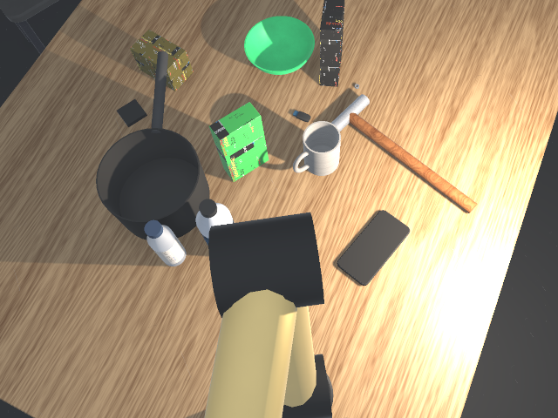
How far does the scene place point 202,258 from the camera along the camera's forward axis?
41.67 inches

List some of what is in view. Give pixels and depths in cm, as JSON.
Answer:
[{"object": "hammer", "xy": [400, 152], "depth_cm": 109.2}, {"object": "box", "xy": [149, 55], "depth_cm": 117.1}, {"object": "bowl", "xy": [279, 44], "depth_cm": 124.8}, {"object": "tile", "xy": [132, 112], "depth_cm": 119.5}]

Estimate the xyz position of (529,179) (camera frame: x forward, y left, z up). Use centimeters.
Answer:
(107.6, -50.6, 5.9)

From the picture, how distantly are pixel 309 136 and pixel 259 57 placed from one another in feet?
0.89

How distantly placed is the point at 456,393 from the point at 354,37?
0.80m

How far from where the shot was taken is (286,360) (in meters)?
0.51

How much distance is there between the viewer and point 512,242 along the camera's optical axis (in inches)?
40.44

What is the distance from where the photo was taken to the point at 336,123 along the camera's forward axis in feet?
3.70

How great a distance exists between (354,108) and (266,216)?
302 mm

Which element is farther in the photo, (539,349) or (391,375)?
(539,349)

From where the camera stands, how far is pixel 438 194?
42.40 inches

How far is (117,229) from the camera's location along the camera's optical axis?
3.595 ft

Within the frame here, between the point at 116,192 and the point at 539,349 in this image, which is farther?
the point at 539,349

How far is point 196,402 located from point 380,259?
0.43m

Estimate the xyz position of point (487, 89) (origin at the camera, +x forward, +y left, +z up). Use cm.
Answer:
(116.6, -45.7, 26.2)

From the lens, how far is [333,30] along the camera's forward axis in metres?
1.03

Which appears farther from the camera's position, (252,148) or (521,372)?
(521,372)

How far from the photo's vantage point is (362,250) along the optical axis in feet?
3.39
